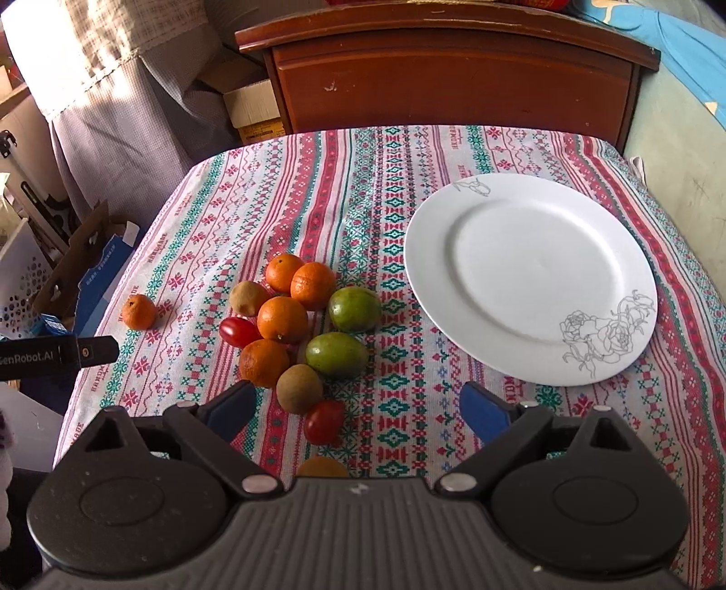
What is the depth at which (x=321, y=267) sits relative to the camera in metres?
0.22

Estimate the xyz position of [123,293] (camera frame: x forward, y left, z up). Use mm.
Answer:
(270, 227, 12)

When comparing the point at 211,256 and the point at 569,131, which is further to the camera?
the point at 569,131

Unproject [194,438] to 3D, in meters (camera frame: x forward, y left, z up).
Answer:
(0.070, 0.039, -0.032)

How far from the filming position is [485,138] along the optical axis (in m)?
0.33

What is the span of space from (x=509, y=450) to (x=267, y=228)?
0.886 feet

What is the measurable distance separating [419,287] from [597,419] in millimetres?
153

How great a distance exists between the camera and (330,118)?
1.192ft

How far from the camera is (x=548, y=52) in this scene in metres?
0.24

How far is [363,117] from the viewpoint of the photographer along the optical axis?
0.36m

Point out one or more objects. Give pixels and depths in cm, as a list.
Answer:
- wooden headboard (454,73): 29.4 cm
- patterned tablecloth (390,150): 34.0 cm
- empty white plate (531,277): 21.9 cm

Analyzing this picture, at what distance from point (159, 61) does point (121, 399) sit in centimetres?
48.8

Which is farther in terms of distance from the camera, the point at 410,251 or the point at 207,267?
the point at 207,267

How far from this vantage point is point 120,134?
0.40 m

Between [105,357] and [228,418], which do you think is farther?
[105,357]

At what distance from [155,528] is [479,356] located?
176 mm

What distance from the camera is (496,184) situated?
27.1 cm

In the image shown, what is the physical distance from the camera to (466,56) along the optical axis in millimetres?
274
